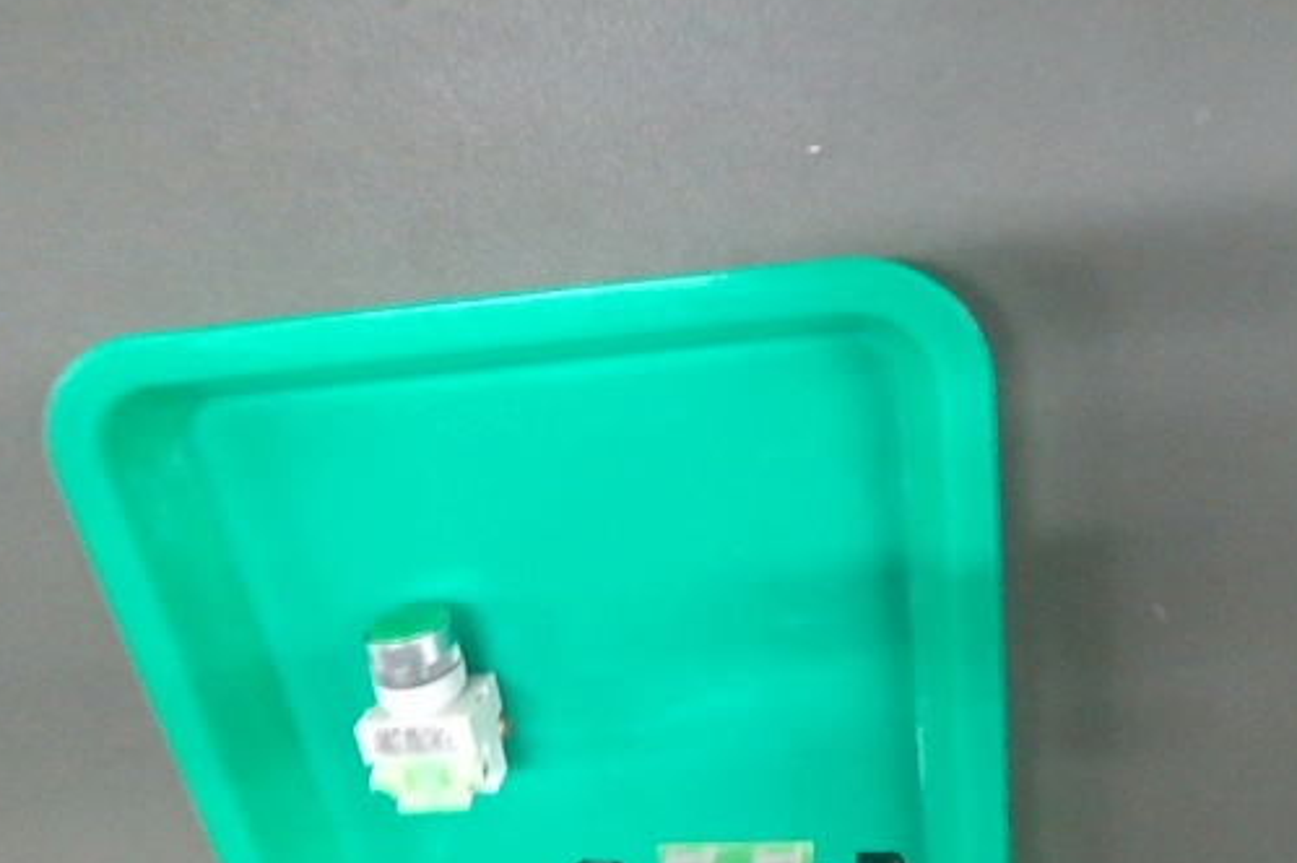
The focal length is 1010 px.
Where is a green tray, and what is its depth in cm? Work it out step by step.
Pixel: (695, 502)
Edges: (145, 687), (999, 599)
Span in the image = √((999 − 145)² + (687 − 599)²) = 859 px
True span ≈ 26.2 cm
Distance from the camera = focal length × true span / span in the image = 1010 × 26.2 / 859 = 30.8 cm
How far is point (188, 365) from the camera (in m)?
0.273
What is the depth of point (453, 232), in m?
0.281
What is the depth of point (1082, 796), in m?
0.352
